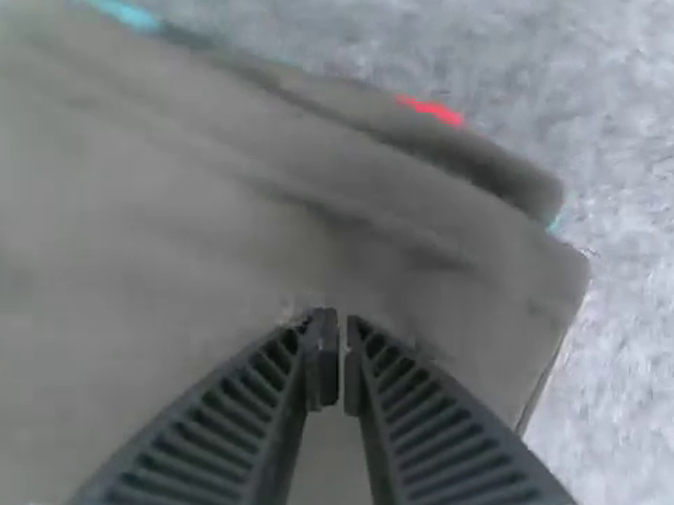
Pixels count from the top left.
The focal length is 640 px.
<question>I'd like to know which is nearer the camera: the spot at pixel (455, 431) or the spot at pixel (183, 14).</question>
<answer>the spot at pixel (455, 431)</answer>
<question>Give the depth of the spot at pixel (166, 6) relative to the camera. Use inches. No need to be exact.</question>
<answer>~8 in</answer>
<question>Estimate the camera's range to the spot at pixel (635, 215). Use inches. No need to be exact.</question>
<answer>~9 in</answer>
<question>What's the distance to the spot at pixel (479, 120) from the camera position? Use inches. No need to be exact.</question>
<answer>~8 in</answer>
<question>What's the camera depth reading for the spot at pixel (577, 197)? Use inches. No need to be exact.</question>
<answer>~9 in</answer>
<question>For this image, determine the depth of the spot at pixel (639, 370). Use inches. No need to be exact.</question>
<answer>~9 in</answer>
